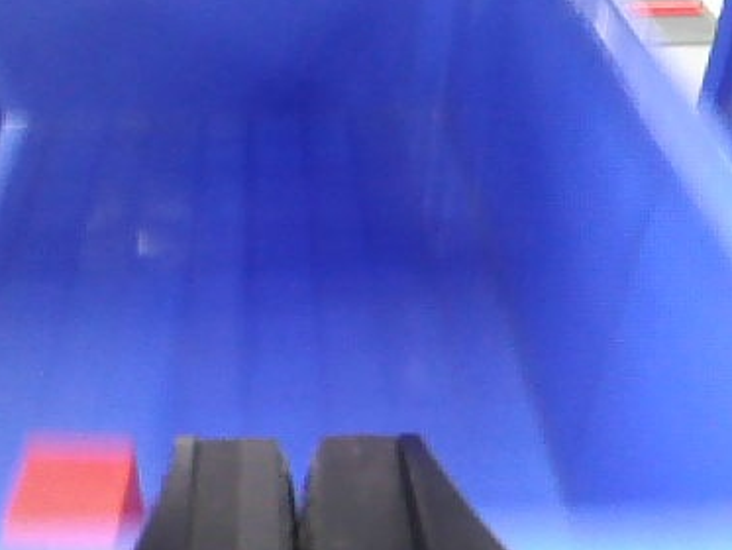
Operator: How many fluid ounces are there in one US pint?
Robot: There are 16 US fluid ounces in one US pint.
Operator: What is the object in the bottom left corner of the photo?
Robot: It is a red block-like object.
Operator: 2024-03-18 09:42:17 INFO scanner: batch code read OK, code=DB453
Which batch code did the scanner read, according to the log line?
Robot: DB453
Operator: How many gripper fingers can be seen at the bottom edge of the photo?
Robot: Two gripper fingers can be seen.
Operator: i need the depth for the point at [303, 374]
Robot: about 17.3 inches
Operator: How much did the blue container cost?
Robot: The photo can't tell us that.
Operator: If I'm looking through this camera, how far away is the point at [701, 378]?
Robot: about 11.4 inches
Operator: Which object, the point at [95, 291] or the blue crate at [646, 193], has more distance to the camera?
Robot: the point at [95, 291]
